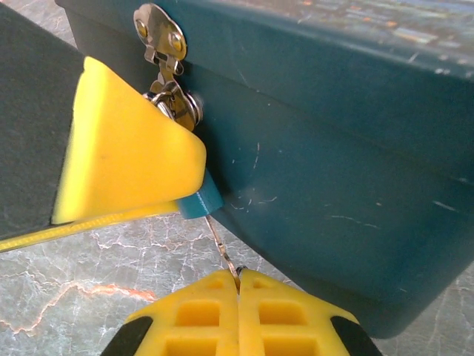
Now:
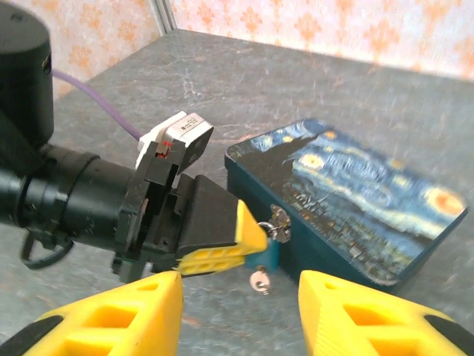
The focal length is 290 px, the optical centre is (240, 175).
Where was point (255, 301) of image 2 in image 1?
[231, 249]
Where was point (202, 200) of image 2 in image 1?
out of view
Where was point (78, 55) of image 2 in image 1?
out of view
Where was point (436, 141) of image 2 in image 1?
out of view
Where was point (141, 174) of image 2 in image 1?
moved
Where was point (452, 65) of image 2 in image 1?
out of view
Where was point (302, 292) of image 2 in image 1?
on the gripper
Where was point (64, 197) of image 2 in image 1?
out of view
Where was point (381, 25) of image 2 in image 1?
out of view
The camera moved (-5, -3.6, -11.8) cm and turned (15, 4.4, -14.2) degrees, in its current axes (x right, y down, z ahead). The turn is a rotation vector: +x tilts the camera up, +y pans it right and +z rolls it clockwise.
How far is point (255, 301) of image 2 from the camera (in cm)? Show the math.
Match in image 1: (231, 249)
Lens distortion: small
Corrected for the turn = (231, 249) rotated by (-15, -4.4, 14.2) degrees = (176, 330)
Parallax in x = 176 − 255 = -79 px
Pixels from centre = 176 − 240 = -64 px
Depth = (focal length × move right − pixels from centre × move ahead) / parallax = (290 × (-5) − (-64) × (-11.8)) / (-79) = (-1450 − 755.2) / (-79) = -2205.2 / (-79) = 27.9 cm
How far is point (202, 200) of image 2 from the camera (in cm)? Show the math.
Match in image 1: out of view, so can't triangulate
Estimated depth ≈ 19.8 cm
